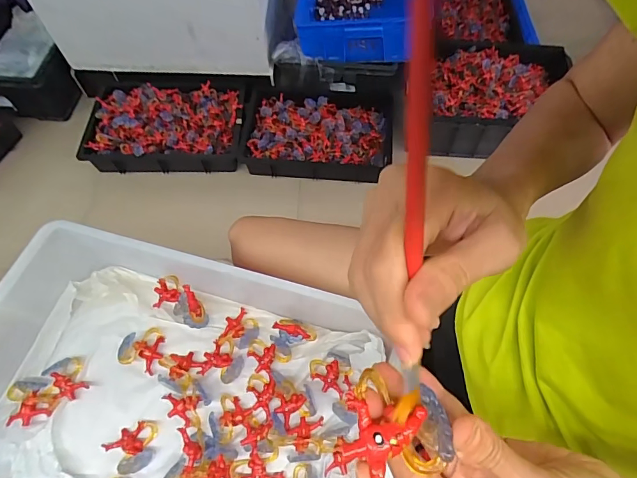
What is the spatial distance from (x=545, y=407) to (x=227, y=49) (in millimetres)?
1415

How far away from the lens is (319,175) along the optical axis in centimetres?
131.5

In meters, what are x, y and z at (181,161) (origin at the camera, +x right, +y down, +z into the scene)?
(-0.426, -0.242, 1.356)

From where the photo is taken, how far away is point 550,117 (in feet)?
1.023

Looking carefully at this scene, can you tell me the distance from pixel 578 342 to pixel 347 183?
1.049 meters

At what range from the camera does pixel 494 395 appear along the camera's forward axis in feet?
1.203

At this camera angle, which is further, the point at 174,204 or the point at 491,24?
the point at 491,24

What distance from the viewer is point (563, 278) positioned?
0.920 ft

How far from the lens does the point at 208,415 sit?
1.791 feet

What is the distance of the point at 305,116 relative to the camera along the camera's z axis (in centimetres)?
134.3

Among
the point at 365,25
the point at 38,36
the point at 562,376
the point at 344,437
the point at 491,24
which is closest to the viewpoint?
the point at 562,376

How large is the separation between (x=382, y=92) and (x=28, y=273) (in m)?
1.119

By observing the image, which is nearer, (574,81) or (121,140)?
(574,81)

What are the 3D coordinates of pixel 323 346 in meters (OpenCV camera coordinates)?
(0.008, 0.143, 0.559)

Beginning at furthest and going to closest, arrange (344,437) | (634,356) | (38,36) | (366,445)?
1. (38,36)
2. (344,437)
3. (634,356)
4. (366,445)

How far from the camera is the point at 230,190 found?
1.340 m

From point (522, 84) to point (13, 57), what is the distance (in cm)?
182.5

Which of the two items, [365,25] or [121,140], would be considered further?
[121,140]

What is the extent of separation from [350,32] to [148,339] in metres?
1.040

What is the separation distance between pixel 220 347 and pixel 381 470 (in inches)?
16.48

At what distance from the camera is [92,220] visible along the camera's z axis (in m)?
1.278

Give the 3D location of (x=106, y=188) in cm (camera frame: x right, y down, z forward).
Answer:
(-63.6, -15.2, 132.4)

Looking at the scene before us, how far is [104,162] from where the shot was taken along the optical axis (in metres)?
1.365
